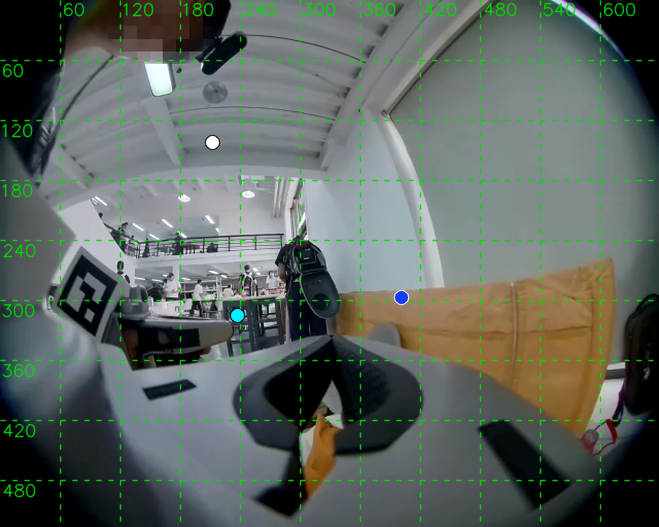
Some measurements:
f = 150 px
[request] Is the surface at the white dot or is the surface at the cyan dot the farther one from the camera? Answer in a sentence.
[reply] The surface at the cyan dot is farther.
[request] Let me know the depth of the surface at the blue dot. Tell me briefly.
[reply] About 92 cm from the camera.
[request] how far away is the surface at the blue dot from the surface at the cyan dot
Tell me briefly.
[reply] Somewhere around 242 cm.
